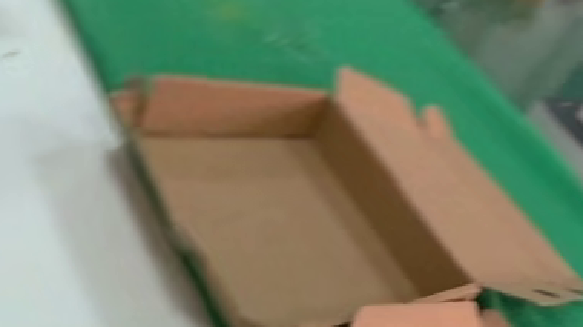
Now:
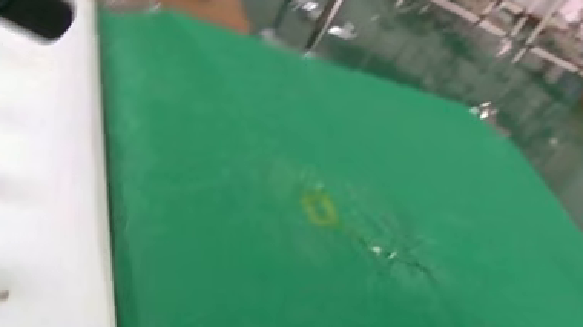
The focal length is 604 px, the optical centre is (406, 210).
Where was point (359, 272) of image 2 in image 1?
[261, 49]
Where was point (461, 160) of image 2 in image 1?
out of view
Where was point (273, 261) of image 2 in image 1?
[195, 40]
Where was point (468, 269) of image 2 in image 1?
[347, 51]
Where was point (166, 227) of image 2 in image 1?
[111, 17]
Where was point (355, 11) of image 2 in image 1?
out of view
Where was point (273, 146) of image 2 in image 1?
out of view
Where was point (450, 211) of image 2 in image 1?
[329, 15]
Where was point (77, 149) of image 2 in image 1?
out of view
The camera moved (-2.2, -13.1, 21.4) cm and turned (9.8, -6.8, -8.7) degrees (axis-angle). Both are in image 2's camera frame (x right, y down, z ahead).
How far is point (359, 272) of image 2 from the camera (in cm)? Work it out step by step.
Match in image 1: (261, 49)
Lens distortion: small
Corrected for the turn = (261, 49) rotated by (-9.8, 6.8, 8.7) degrees = (355, 144)
Shift in y = 144 - 272 = -128 px
Pixels from centre = 144 - 210 = -66 px
Depth = (focal length * move down - pixels from centre * move ahead) / shift = (604 * (-13.1) - (-66) * 21.4) / (-128) = (-7912.4 - (-1412.4)) / (-128) = -6500 / (-128) = 50.8 cm
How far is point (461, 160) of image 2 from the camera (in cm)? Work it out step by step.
Match in image 1: out of view, so can't triangulate
Depth ~ 78.6 cm
